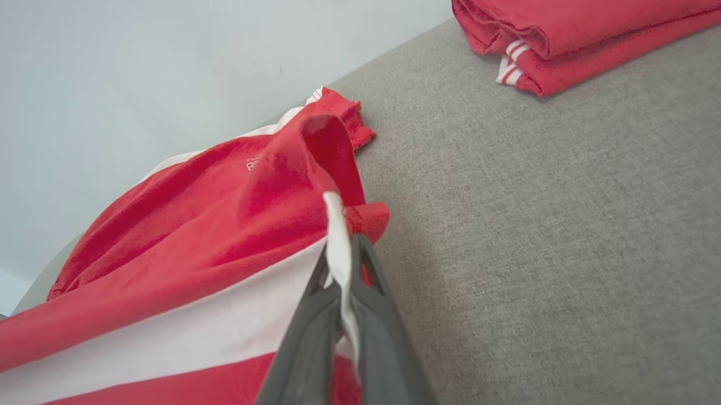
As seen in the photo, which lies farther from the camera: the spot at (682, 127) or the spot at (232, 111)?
The spot at (232, 111).

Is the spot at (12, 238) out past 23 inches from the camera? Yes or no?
Yes.

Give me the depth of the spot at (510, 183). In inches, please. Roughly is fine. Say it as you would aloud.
Seven inches.

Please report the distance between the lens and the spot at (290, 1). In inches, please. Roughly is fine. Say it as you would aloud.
Twenty inches.

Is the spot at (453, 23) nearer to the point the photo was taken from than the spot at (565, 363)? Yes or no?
No.

